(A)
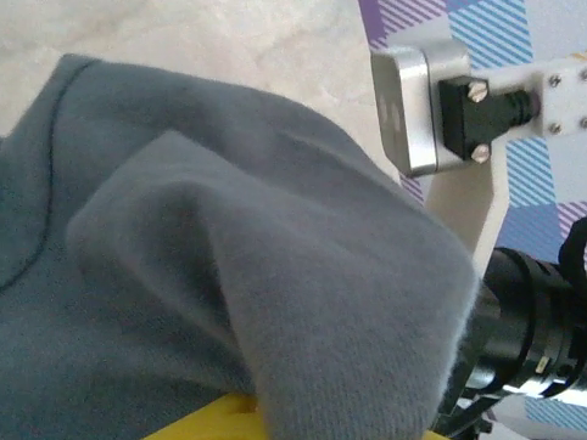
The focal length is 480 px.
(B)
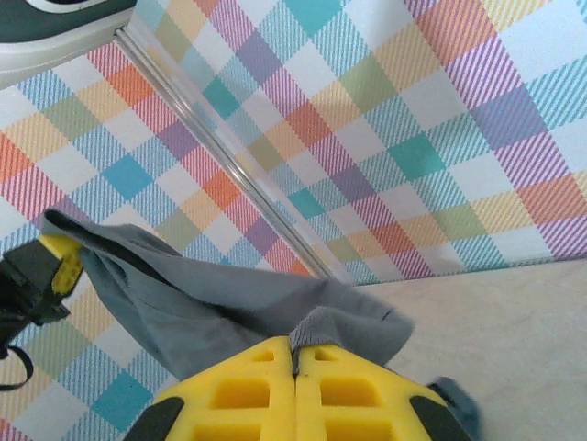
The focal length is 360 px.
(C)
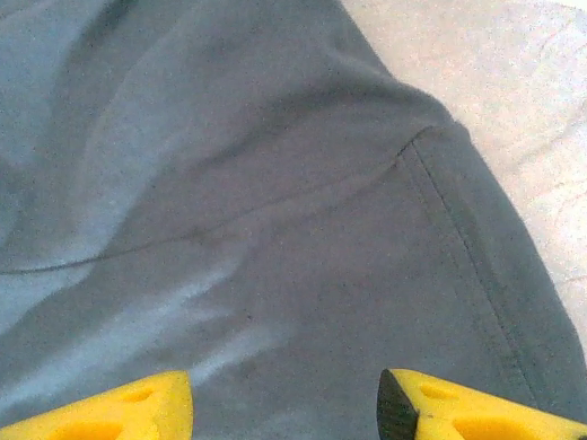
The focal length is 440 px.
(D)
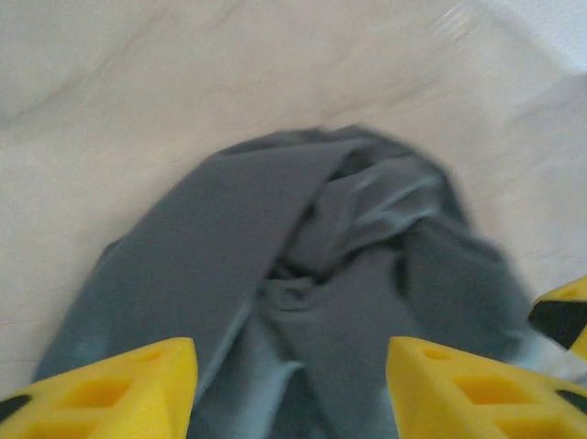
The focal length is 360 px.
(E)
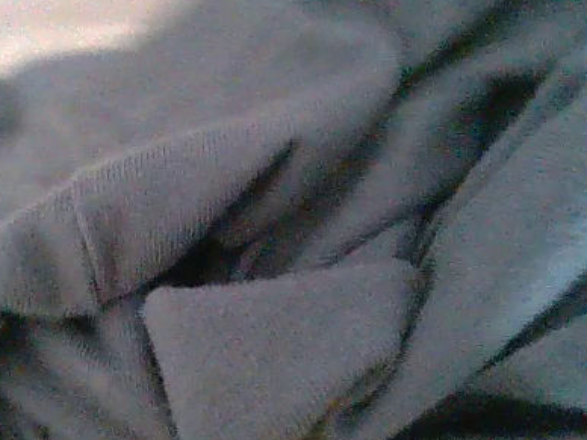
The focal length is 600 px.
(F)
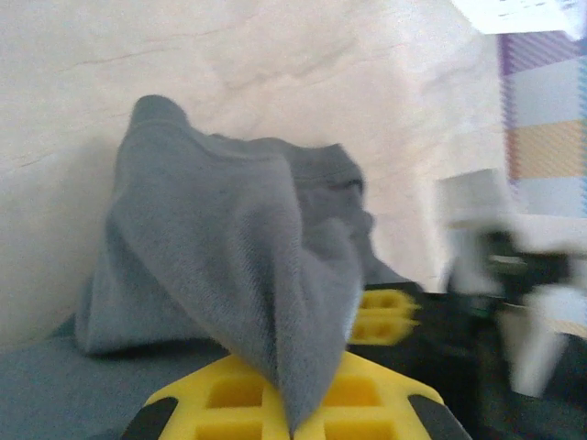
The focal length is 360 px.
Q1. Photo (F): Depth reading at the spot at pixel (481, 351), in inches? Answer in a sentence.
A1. As far as I can tell, the spot at pixel (481, 351) is 5.8 inches from the camera.

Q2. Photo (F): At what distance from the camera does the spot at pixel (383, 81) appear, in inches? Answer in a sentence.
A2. The spot at pixel (383, 81) lies at roughly 14.4 inches from the camera.

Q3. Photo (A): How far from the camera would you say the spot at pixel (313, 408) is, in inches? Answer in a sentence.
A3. The spot at pixel (313, 408) is at a depth of 2.4 inches.

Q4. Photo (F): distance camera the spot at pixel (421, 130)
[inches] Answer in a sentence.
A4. The z-distance from the camera to the spot at pixel (421, 130) is 16.1 inches.

